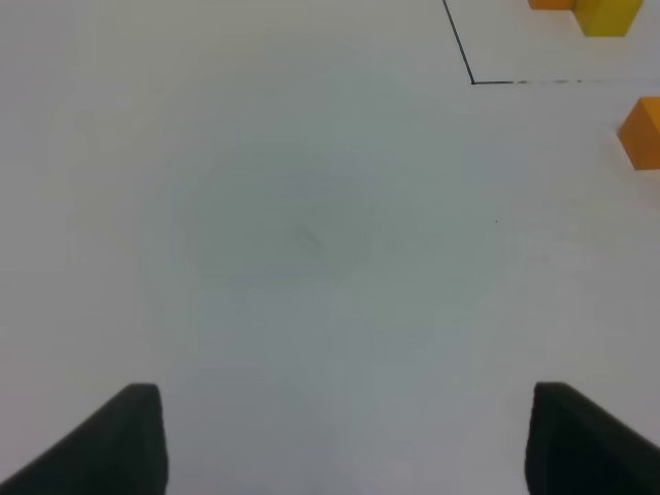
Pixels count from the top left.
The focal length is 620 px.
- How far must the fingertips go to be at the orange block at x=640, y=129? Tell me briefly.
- Something like 16.8 in.
